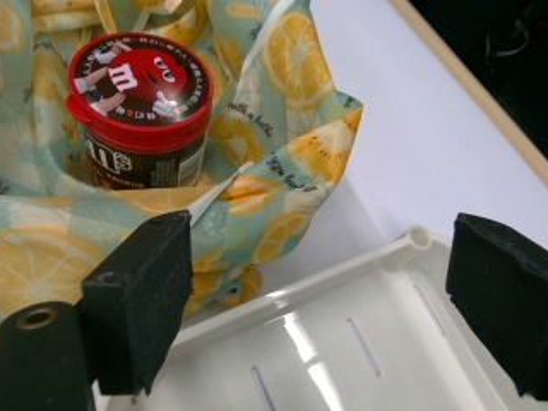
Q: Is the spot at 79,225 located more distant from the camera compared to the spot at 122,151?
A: nope
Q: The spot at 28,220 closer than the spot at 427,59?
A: yep
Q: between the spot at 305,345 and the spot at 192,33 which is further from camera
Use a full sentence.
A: Depth comparison of the spot at 305,345 and the spot at 192,33: the farther is the spot at 192,33.
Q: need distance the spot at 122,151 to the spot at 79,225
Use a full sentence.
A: The spot at 122,151 and the spot at 79,225 sit about 5.3 cm from each other.
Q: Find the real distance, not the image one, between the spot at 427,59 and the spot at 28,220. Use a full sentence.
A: As the crow flies, the spot at 427,59 to the spot at 28,220 is 38.7 cm.
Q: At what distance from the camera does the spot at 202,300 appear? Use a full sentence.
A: The distance from the camera to the spot at 202,300 is 17.6 cm.
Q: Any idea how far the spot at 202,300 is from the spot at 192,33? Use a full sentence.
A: Going straight from the spot at 202,300 to the spot at 192,33 covers 19.8 cm.
